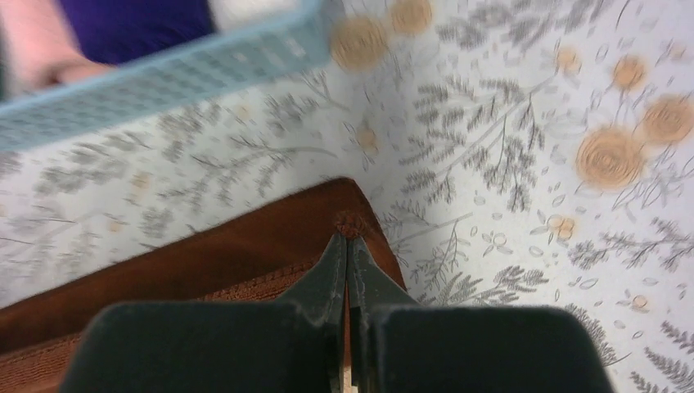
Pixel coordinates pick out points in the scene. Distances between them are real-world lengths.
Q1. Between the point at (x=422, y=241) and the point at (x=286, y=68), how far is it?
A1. approx. 0.149 m

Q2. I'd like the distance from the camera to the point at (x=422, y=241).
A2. approx. 0.243 m

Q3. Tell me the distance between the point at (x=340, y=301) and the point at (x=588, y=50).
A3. approx. 0.245 m

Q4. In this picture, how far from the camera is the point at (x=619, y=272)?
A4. approx. 0.226 m

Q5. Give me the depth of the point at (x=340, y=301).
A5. approx. 0.081 m

